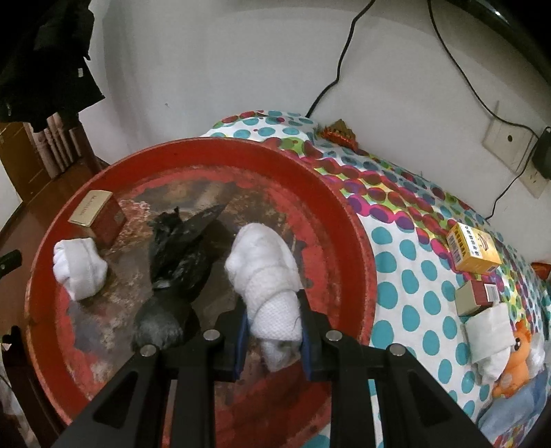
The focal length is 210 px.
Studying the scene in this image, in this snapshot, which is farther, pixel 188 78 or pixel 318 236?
pixel 188 78

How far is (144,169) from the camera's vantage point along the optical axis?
23.4 cm

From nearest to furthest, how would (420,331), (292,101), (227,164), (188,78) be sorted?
1. (420,331)
2. (227,164)
3. (292,101)
4. (188,78)

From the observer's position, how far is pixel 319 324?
0.08 meters

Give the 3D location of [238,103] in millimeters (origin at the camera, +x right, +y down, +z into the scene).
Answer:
(-71, -288, 385)

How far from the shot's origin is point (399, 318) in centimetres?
14.5

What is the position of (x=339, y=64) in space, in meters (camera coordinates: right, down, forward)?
(0.103, -0.263, 0.228)

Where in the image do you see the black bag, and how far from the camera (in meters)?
(179, 265), 0.135 meters

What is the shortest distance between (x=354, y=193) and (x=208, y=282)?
0.19 metres

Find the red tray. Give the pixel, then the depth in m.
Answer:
(351, 241), 0.156 m

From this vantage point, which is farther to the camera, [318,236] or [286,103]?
[286,103]

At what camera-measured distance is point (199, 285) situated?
15.1cm

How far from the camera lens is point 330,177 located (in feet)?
0.83

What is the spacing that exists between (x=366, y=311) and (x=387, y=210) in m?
0.15

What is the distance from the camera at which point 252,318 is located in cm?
8.9

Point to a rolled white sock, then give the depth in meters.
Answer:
(265, 272), 0.096 meters

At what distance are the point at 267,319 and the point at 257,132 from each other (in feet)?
0.90

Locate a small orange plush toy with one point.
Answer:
(517,358)

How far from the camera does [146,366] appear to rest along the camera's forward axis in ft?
0.18

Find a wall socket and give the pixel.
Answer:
(509, 145)

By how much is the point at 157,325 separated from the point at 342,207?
15.8 cm

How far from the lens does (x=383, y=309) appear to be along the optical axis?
0.486 feet
